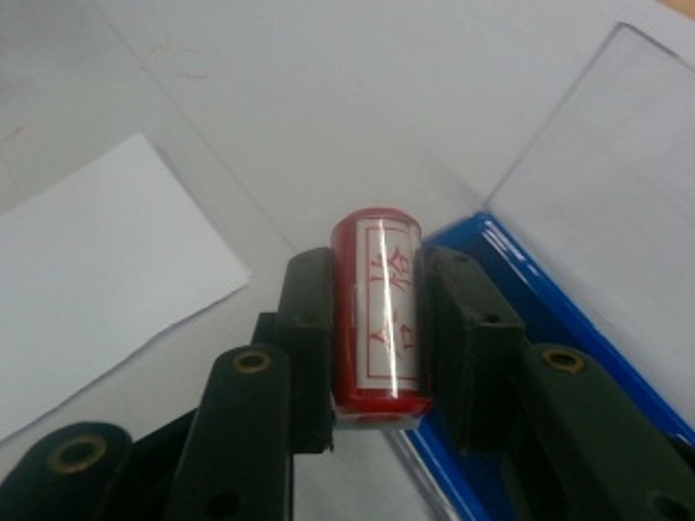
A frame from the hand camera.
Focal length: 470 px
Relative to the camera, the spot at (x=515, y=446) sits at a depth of 73 mm.
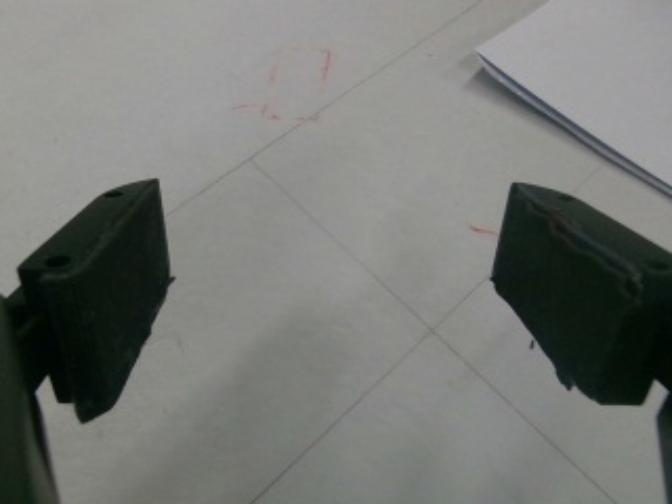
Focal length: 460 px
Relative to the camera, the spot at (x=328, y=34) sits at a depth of 209 mm.
